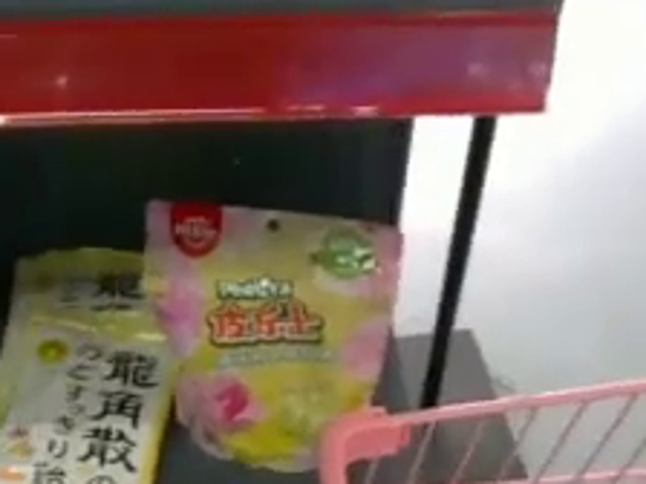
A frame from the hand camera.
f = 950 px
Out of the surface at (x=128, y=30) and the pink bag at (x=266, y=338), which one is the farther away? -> pink bag at (x=266, y=338)
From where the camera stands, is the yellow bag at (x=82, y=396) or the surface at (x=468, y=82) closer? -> surface at (x=468, y=82)
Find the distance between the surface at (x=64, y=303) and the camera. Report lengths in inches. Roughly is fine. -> 31
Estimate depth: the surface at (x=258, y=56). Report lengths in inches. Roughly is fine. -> 15
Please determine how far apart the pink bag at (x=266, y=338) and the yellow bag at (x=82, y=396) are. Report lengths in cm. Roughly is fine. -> 17
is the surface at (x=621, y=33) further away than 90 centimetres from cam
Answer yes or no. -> Yes
